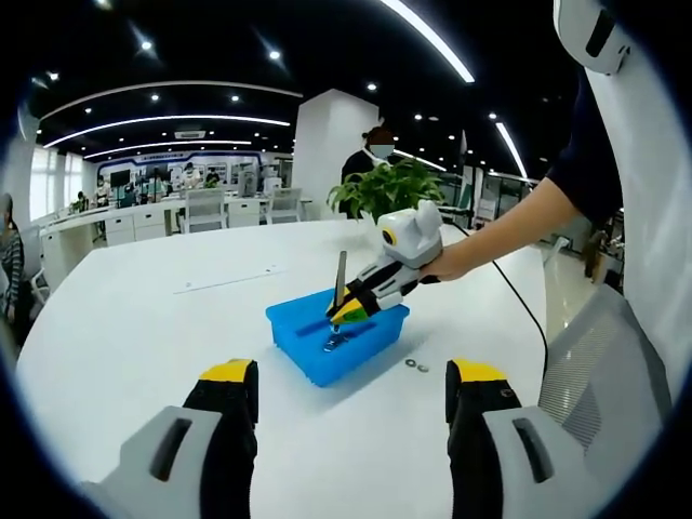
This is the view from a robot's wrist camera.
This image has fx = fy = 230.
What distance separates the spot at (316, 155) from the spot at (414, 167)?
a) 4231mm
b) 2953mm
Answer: b
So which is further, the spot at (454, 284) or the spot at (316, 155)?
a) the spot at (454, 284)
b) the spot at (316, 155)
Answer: b
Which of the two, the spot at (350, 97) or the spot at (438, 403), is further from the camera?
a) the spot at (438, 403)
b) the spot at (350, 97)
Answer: b
